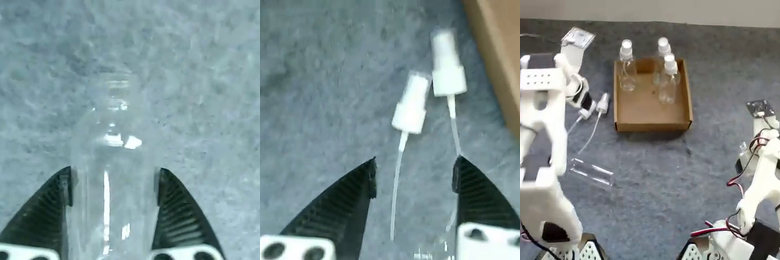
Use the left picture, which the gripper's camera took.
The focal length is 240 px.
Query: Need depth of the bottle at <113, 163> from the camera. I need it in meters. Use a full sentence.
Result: The bottle at <113, 163> is at a depth of 0.141 meters.
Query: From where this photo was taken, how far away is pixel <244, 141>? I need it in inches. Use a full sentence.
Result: In this image, the depth of pixel <244, 141> is roughly 6.2 inches.
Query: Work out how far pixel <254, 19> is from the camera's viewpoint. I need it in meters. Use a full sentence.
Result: From the viewpoint of this photo, pixel <254, 19> is 0.135 meters away.
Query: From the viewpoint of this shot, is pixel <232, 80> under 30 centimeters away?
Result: Yes
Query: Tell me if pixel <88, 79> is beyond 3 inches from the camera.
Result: Yes
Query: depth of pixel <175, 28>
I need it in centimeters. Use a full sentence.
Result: Relative to the camera, pixel <175, 28> sits at a depth of 13.3 centimeters.
